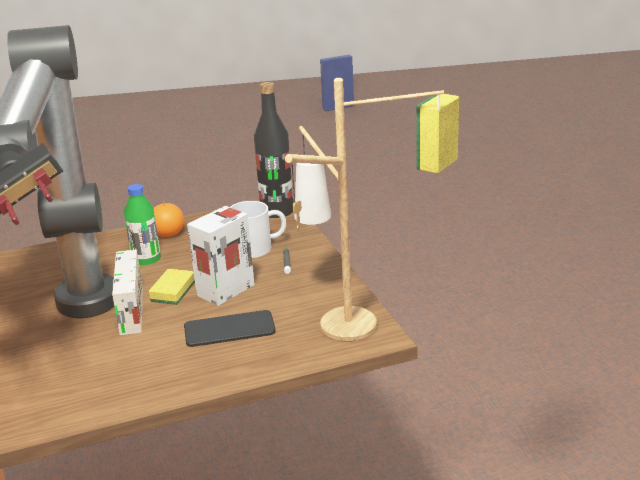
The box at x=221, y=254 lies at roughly one hundred seventy centimetres from the camera.
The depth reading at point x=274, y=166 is one hundred ninety-nine centimetres.
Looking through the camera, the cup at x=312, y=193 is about one hundred sixty-two centimetres away.
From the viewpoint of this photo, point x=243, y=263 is one hundred seventy-five centimetres away.
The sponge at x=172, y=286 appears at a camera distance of one hundred seventy-five centimetres.
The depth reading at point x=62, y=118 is one hundred fifty-nine centimetres.
